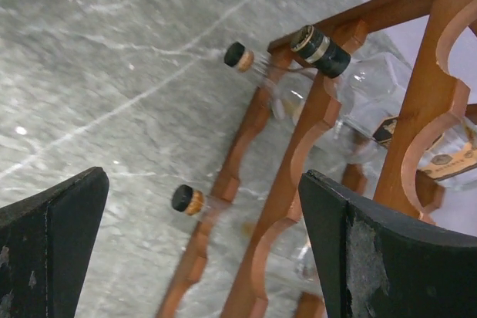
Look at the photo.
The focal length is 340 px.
1. Splitting the image with a vertical line between the black cap at column 181, row 199 and the bottle at column 460, row 163, is the bottle at column 460, row 163 in the left or right part?
right
2. To swap the bottle at column 460, row 163 and the black cap at column 181, row 199, which way should someone at the camera slide the black cap at column 181, row 199, right or left?
right
